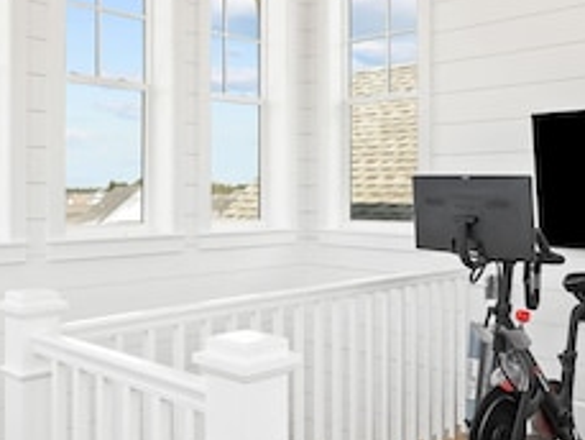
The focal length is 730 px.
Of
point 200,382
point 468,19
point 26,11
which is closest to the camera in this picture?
point 200,382

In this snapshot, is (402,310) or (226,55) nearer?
(402,310)

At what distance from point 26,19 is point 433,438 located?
295 cm

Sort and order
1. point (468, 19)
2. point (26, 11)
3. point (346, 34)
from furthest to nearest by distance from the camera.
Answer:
1. point (346, 34)
2. point (468, 19)
3. point (26, 11)

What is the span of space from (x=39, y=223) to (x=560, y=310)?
2.70 m

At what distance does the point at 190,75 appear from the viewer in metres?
4.27

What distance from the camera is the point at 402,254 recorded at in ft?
15.0

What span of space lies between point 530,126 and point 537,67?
312 mm

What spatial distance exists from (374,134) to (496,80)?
97 centimetres

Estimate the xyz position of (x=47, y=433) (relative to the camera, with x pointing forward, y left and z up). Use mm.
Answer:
(2328, 800, -685)

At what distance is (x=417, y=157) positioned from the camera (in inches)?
175

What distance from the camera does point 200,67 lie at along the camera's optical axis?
170 inches

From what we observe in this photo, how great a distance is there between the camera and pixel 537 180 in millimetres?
3857

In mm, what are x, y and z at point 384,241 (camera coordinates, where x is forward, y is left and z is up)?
(4638, -557, -124)

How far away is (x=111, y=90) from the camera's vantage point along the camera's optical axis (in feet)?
13.1

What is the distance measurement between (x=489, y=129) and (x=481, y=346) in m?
1.45

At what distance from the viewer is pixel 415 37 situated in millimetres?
4555

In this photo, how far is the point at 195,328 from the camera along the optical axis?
4.27 meters

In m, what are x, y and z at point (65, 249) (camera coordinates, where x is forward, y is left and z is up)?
(3.62, 1.17, -0.14)

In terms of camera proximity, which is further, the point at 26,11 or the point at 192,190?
the point at 192,190

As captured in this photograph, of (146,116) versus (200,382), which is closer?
(200,382)

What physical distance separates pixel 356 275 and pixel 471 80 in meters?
1.42

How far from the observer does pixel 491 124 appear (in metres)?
4.12
